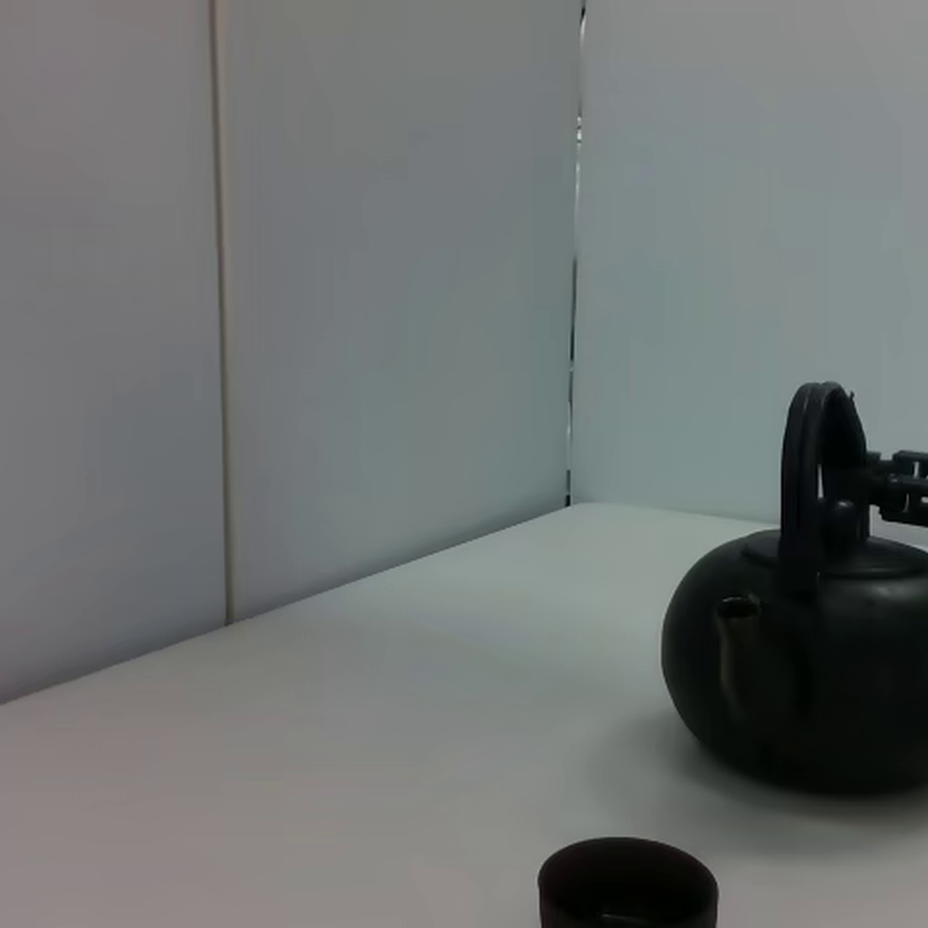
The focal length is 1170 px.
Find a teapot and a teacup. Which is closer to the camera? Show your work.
Teapot: at (834, 664), depth ≈ 42.3 cm
Teacup: at (627, 894), depth ≈ 34.2 cm
Compare the depths: 34.2 < 42.3
Answer: teacup
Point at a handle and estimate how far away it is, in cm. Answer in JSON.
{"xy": [814, 464], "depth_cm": 44.0}
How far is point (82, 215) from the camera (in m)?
0.55
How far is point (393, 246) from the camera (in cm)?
75.5
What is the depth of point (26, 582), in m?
0.55
